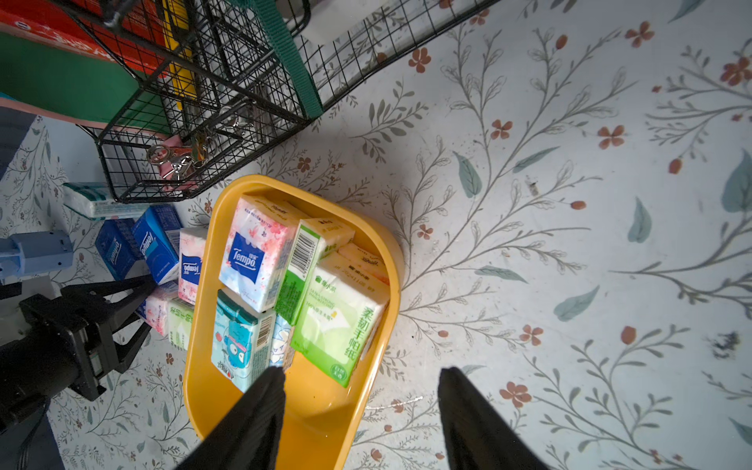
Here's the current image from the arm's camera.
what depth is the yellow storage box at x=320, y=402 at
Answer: Maybe 272 mm.
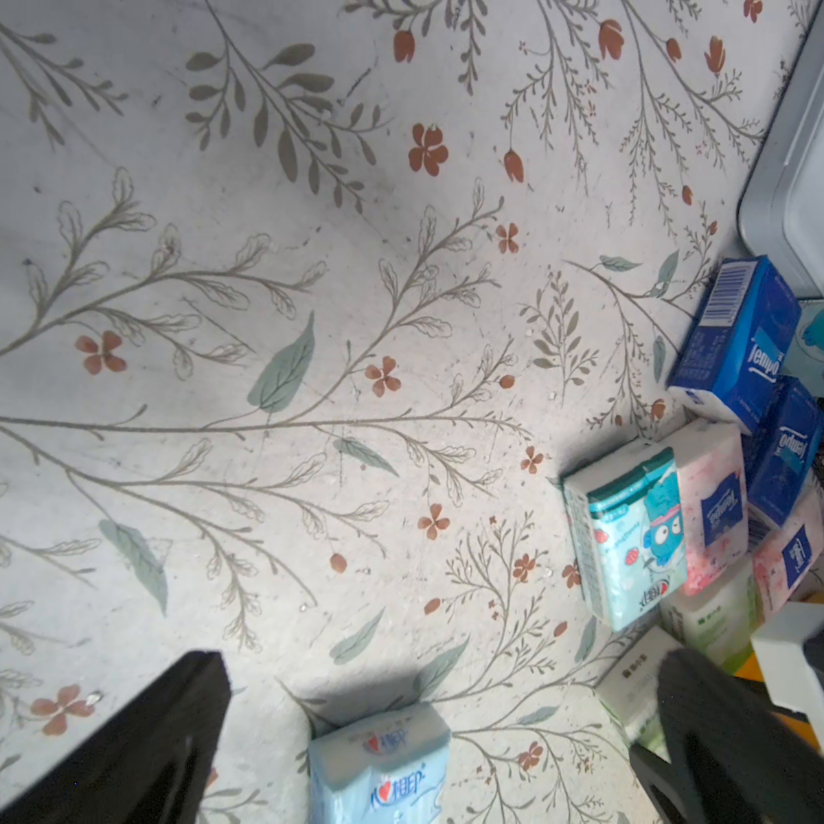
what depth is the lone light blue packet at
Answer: Maybe 166 mm.
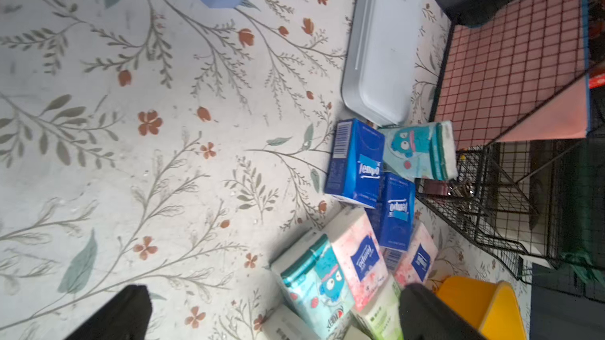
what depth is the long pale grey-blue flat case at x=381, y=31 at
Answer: Maybe 283 mm.
